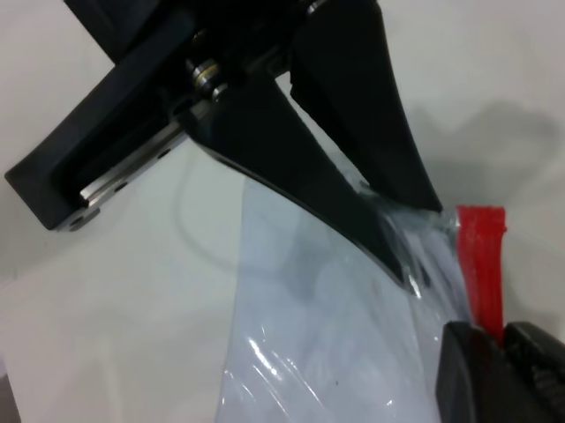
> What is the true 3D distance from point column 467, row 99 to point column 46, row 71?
~36.1 centimeters
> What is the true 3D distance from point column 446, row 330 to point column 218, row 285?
~21.9 centimeters
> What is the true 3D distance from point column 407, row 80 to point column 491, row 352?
~23.0 centimeters
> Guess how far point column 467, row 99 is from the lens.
~29.2 centimeters
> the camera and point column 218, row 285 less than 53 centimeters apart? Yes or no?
yes
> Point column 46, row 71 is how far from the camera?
~47.5 centimeters
